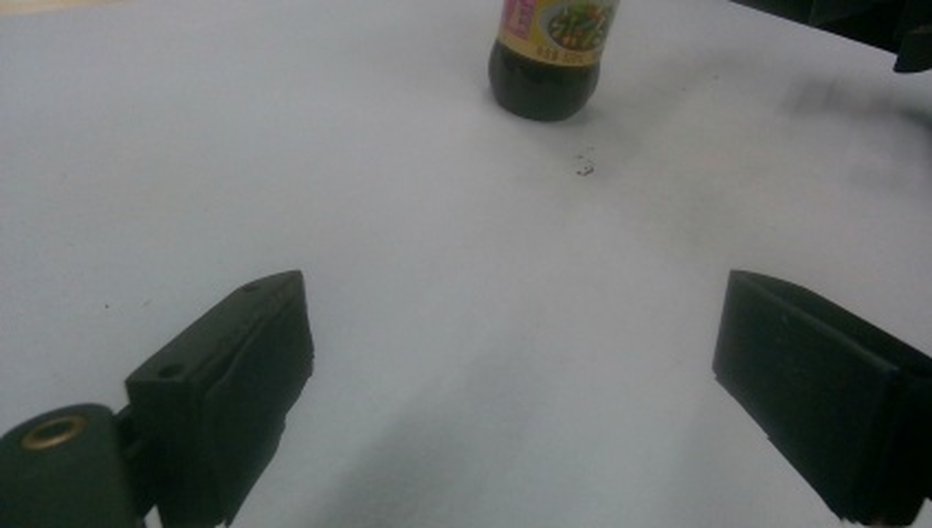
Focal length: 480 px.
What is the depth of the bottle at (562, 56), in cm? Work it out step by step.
True span ≈ 5.9 cm
Edges: (497, 39), (599, 66)
Apparent span = √((599 − 497)² + (66 − 39)²) = 106 px
Depth = focal length × true span ÷ apparent span = 480 × 5.9 ÷ 106 = 26.7 cm
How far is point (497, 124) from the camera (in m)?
0.276
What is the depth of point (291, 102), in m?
0.264
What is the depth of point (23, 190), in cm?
19.3
